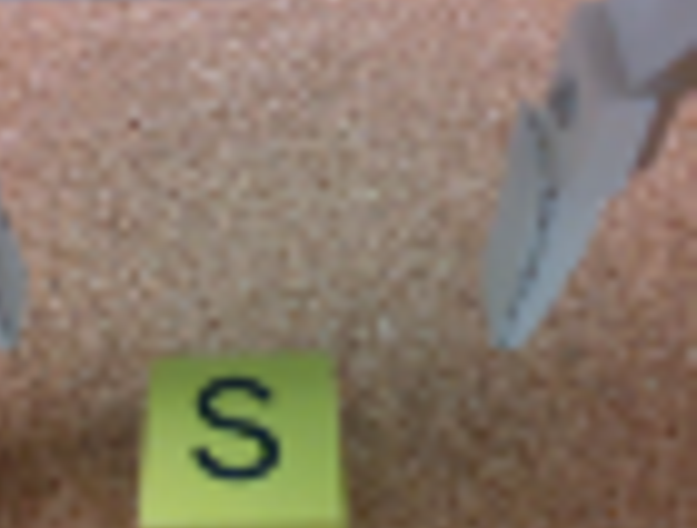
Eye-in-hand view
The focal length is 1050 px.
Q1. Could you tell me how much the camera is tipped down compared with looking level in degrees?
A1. about 49 degrees

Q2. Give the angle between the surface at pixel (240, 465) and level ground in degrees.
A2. about 2 degrees

